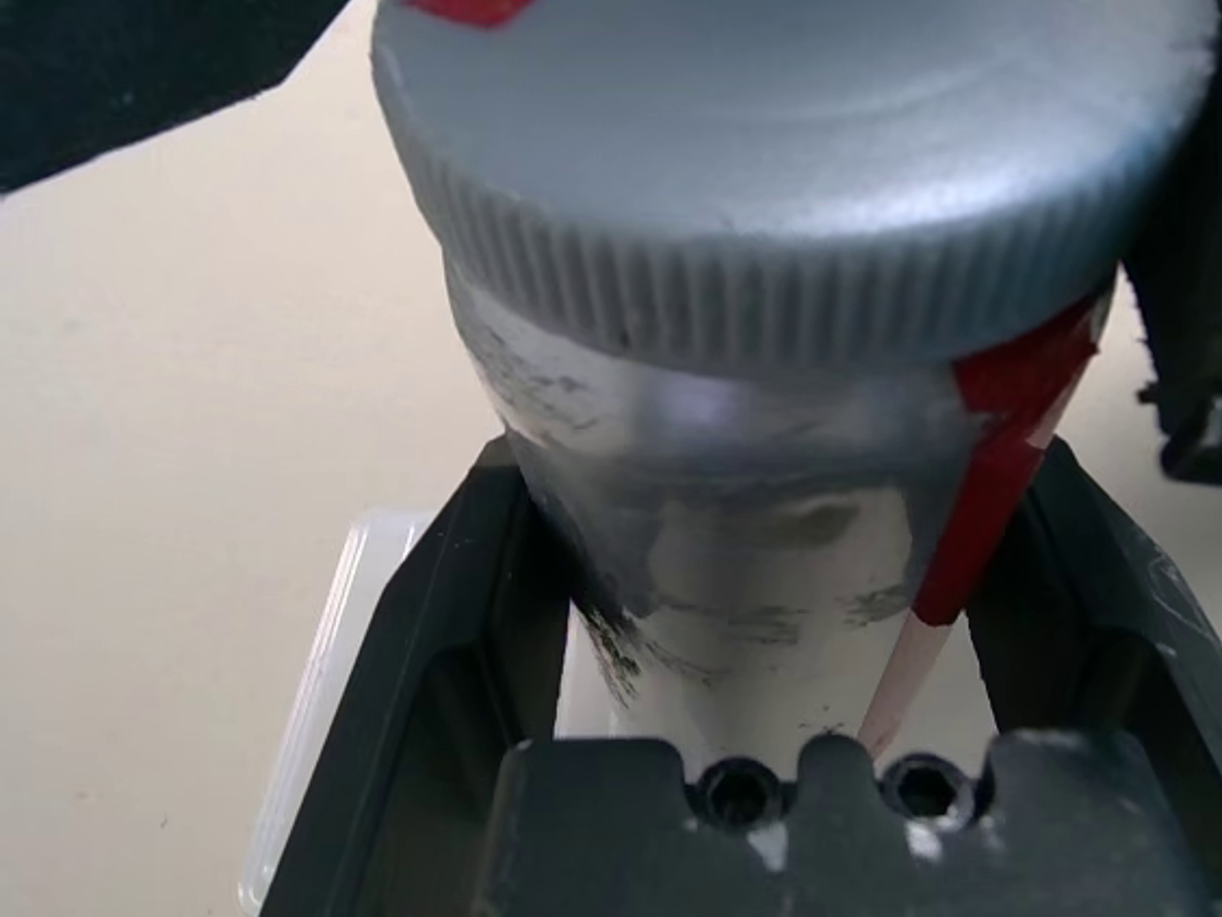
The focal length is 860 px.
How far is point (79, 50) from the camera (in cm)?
6.8
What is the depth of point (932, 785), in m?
0.06
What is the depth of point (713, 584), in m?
0.08
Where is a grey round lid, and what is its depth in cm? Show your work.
Pixel: (720, 120)
Edges: (388, 121), (1190, 121)
Size in pixels = 1190 - 388 = 802 px
Physical size ≈ 5.0 cm
Distance = focal length × physical size / size in pixels = 860 × 5.0 / 802 = 5.4 cm
